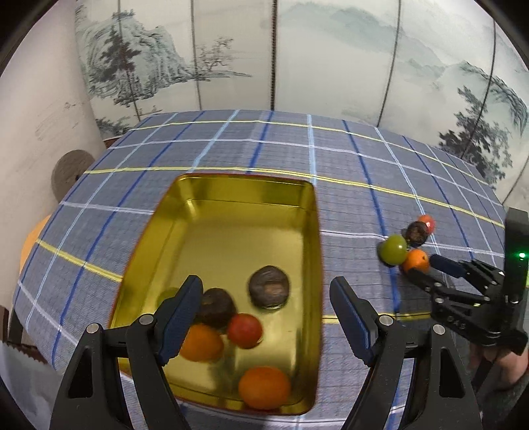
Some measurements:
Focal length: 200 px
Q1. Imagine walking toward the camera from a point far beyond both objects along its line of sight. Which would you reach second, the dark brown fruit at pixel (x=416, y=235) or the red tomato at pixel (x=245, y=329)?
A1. the red tomato

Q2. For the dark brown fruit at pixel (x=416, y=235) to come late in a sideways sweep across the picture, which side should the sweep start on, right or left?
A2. left

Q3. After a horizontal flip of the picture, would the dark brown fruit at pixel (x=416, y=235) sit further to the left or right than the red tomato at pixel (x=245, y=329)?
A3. left

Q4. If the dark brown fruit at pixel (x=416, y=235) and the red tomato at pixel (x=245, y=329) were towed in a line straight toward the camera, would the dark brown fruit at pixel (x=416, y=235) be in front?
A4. no

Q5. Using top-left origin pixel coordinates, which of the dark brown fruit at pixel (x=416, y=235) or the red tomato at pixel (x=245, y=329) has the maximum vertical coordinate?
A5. the red tomato

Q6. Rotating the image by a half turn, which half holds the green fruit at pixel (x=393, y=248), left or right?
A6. left

